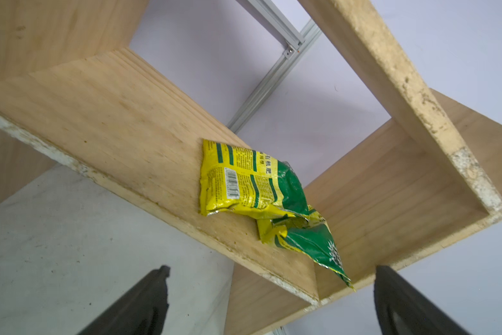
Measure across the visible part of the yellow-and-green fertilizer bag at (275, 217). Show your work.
Real span ≈ 9.2 cm
Opposite edges: (263, 243), (296, 176)
Span in pixels = √((296 − 263)² + (243 − 176)²) = 75 px
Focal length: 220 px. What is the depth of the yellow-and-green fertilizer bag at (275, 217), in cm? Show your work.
Distance = focal length × real span ÷ span in pixels = 220 × 9.2 ÷ 75 = 27.0 cm
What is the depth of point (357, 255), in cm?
26.9
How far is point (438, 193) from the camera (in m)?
0.235
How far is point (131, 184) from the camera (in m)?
0.192
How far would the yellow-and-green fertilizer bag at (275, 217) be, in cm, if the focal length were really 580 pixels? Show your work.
Distance = focal length × real span ÷ span in pixels = 580 × 9.2 ÷ 75 = 71.1 cm
